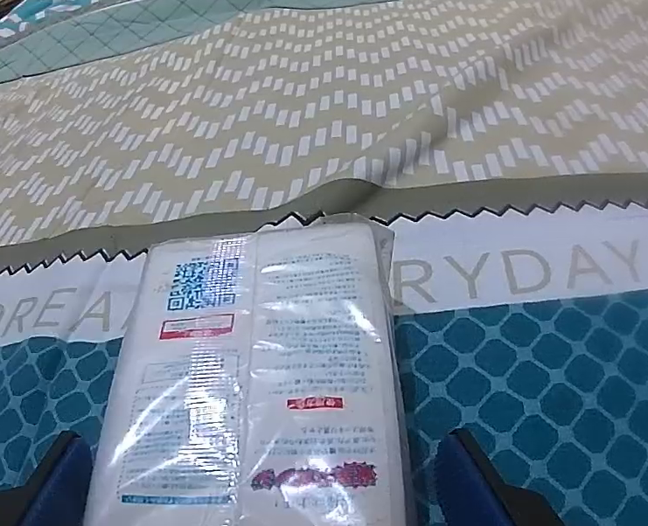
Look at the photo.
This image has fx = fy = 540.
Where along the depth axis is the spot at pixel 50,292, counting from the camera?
18.3 cm

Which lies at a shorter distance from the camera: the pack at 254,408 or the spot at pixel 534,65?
the pack at 254,408

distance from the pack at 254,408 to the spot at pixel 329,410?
1.4 cm

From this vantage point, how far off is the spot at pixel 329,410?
9.7 cm

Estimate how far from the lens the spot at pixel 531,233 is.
17.1 cm

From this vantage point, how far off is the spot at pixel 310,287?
12.0 cm

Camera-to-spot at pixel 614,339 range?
13.6 cm

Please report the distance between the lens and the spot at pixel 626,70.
25.6 cm

